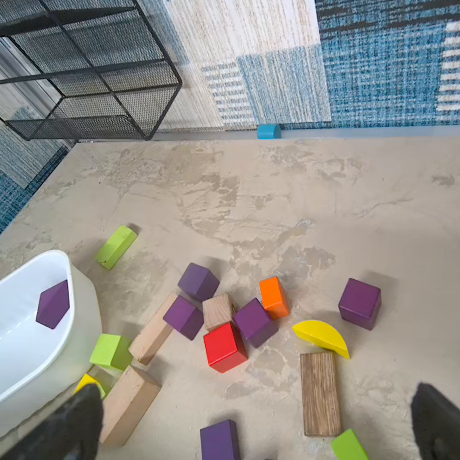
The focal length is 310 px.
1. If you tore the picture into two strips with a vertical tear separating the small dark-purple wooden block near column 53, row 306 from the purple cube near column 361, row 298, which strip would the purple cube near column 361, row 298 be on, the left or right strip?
right
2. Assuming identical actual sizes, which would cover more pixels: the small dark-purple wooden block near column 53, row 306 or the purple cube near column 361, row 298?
the purple cube
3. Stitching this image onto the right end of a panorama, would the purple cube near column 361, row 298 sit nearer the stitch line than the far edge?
no
